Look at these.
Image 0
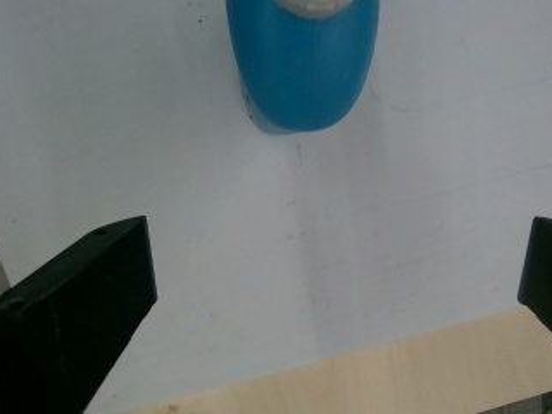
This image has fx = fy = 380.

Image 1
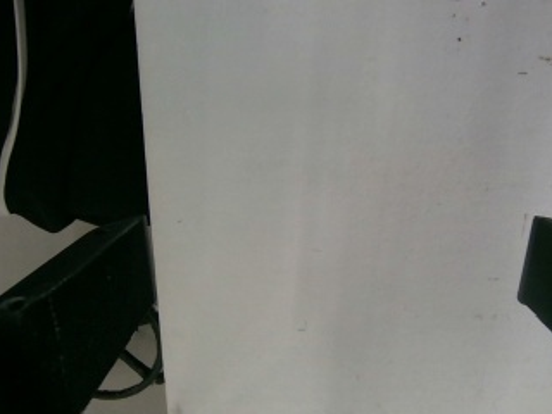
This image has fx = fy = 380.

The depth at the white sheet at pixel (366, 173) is 22.3 centimeters.
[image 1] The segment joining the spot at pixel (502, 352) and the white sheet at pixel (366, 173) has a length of 15.3 centimeters.
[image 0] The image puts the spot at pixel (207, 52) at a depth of 27.2 centimeters.
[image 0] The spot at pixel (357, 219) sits 30.1 centimeters from the camera.
